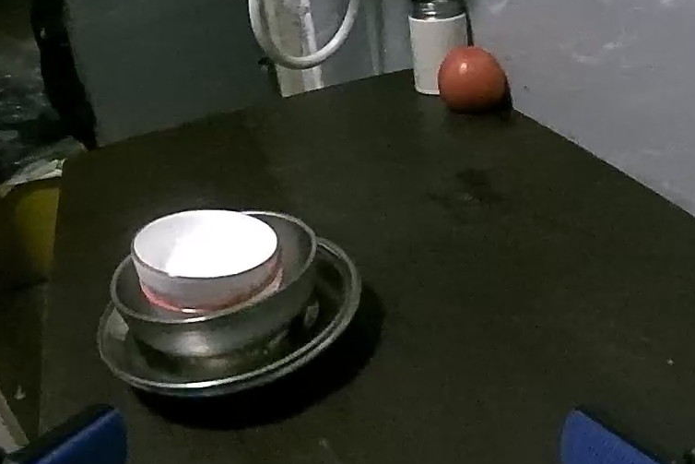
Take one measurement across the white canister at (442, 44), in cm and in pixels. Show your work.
Real size: about 6.8 cm
Endpoints: (411, 48), (470, 42)
Size in pixels = sqrt((470 - 411)^2 + (48 - 42)^2) = 59 px
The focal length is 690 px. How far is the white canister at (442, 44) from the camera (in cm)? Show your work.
Depth = focal length * real size / size in pixels = 690 * 6.8 / 59 = 79.5 cm
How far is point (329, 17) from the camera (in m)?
1.057
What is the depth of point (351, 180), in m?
0.617
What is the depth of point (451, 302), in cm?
44.2
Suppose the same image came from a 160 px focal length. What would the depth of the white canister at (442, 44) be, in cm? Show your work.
Depth = focal length * real size / size in pixels = 160 * 6.8 / 59 = 18.4 cm
